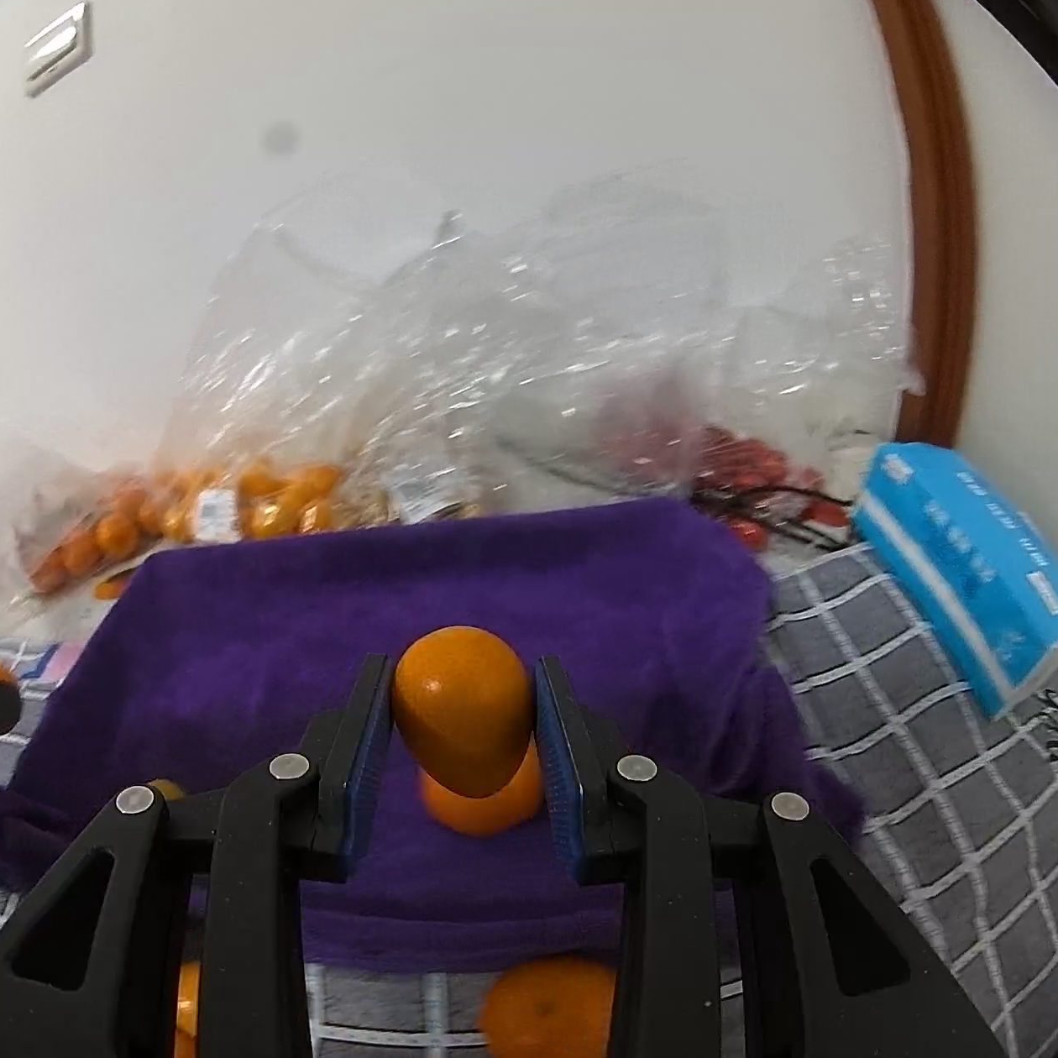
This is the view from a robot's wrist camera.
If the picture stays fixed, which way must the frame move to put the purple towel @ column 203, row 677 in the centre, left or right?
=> left
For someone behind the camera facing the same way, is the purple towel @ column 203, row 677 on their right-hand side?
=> no
